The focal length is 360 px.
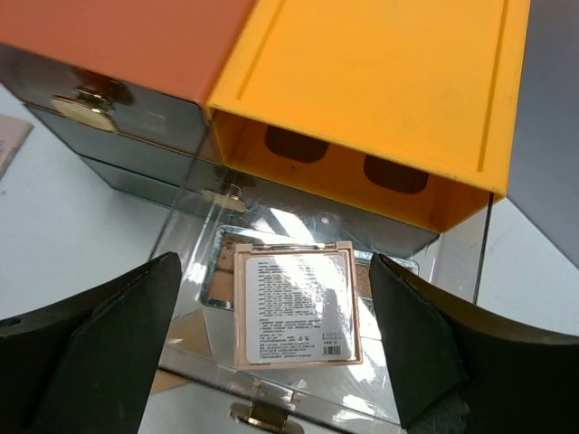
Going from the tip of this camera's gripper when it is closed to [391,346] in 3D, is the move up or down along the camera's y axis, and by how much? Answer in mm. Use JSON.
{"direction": "down", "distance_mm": 26}

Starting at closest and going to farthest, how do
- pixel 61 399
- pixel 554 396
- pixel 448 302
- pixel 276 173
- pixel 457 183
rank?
pixel 554 396
pixel 61 399
pixel 448 302
pixel 457 183
pixel 276 173

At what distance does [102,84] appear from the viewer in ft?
0.662

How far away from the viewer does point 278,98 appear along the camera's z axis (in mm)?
191

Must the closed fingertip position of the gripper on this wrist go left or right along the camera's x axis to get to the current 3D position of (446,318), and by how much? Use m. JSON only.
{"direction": "right", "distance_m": 0.043}

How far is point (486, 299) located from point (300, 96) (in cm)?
33.3

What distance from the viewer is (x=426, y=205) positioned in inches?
9.67

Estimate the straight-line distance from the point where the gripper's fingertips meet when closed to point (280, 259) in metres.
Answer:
0.050

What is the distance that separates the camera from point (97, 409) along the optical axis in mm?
87

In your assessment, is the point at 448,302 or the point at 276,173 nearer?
the point at 448,302

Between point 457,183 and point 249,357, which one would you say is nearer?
point 249,357

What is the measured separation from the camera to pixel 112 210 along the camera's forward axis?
41.3cm

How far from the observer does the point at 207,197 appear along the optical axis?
28.0 cm

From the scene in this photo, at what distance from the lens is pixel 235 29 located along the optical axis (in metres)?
0.205

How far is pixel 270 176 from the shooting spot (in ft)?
0.822

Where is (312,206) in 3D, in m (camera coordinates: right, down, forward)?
(0.016, -0.011, 0.257)

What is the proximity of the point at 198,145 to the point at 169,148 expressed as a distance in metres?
0.036

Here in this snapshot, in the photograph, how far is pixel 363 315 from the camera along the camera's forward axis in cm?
20.8

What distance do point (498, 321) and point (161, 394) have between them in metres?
0.354

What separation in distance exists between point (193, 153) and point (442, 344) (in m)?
0.212

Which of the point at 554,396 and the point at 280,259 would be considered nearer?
the point at 554,396

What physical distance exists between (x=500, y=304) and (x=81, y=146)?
0.457 m

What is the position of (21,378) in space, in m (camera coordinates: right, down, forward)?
(-0.048, 0.028, 0.062)

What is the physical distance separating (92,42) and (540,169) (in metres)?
0.427

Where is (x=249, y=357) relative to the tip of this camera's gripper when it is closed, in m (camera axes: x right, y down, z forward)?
(-0.015, 0.055, 0.038)

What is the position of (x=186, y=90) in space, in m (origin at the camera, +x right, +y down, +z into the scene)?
(-0.055, -0.071, 0.190)

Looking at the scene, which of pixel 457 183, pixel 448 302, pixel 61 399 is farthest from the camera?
pixel 457 183
